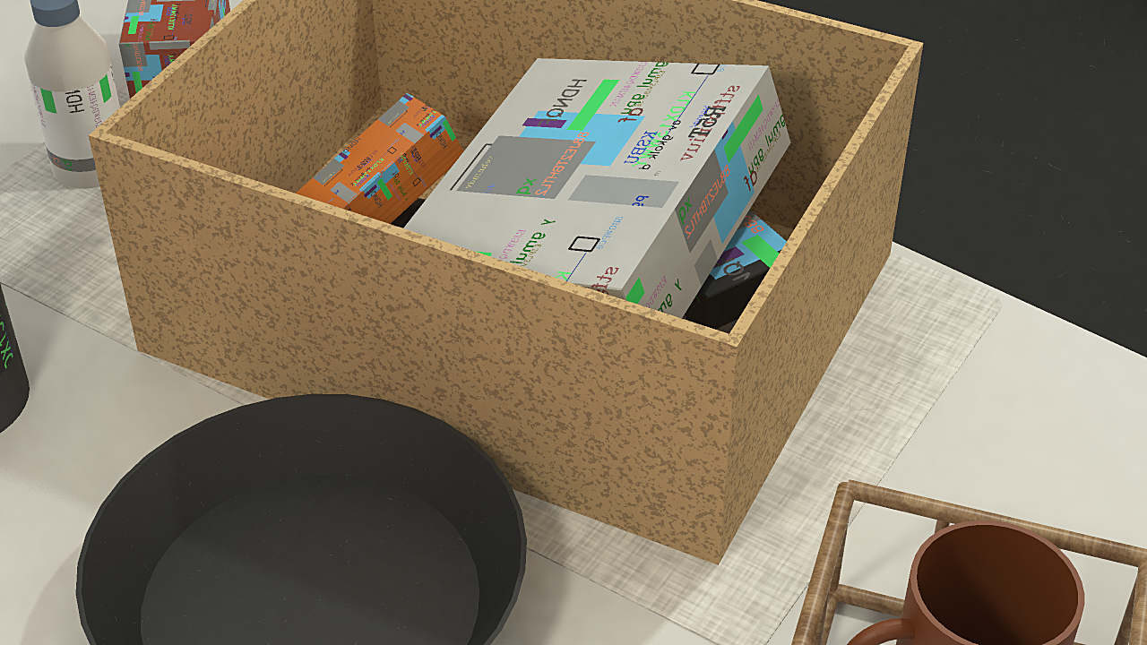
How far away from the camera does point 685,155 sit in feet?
3.397

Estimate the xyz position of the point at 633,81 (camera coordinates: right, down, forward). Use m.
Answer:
(0.037, -0.149, 1.111)

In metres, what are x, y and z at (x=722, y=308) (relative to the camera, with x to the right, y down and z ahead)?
(0.090, -0.008, 1.080)

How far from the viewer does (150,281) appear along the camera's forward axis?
1086 mm

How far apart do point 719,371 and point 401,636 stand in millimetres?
229

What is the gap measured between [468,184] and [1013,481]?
37.0 cm

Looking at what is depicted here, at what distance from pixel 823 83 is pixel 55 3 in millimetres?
506

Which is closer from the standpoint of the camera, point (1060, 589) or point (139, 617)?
point (1060, 589)

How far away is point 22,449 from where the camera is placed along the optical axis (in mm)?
1077

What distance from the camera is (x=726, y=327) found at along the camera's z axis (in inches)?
43.06

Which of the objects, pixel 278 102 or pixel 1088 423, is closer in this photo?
pixel 1088 423

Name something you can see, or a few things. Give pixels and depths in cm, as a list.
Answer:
- bottle [69,88]: 120.3 cm

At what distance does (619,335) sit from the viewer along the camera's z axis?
0.928 metres

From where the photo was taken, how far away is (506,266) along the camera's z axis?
939 mm

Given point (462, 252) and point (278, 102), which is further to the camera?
point (278, 102)

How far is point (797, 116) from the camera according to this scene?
116.1cm

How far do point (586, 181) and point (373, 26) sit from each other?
30.6 centimetres

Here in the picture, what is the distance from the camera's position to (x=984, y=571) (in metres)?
0.911
